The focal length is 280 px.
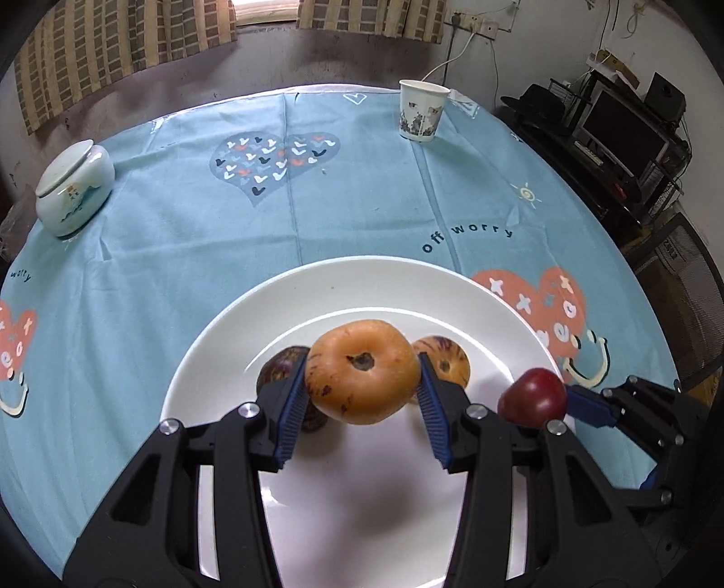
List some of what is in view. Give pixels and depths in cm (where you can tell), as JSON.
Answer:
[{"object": "orange-brown fruit", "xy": [362, 371], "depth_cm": 9.8}, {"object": "white plate", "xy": [362, 281], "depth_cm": 18.0}, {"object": "lidded ceramic jar", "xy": [73, 188]}, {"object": "dark purple fruit", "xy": [281, 367], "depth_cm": 14.1}, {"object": "paper cup", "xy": [423, 111], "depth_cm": 31.2}, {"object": "striped orange fruit", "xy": [446, 362], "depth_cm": 14.3}]

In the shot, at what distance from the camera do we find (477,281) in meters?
0.226

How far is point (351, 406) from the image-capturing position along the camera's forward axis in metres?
0.091

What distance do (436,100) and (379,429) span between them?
0.375m

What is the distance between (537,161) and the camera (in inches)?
13.89

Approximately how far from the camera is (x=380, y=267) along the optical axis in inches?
7.12

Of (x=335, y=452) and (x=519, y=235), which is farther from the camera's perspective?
(x=519, y=235)

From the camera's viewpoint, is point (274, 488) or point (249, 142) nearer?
point (274, 488)

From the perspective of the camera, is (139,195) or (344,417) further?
(139,195)

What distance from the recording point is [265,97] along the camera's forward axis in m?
0.384

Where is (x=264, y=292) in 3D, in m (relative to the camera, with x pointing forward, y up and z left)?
(0.161, -0.004, 0.058)

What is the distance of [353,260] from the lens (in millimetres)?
178

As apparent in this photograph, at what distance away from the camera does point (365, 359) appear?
0.103 m

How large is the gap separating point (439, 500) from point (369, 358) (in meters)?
0.115

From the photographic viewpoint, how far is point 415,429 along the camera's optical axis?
153mm

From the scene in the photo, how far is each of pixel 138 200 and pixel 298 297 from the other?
25.7 centimetres

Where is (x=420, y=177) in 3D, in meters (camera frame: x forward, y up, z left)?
(0.296, 0.126, -0.067)

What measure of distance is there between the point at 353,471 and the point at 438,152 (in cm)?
36.6
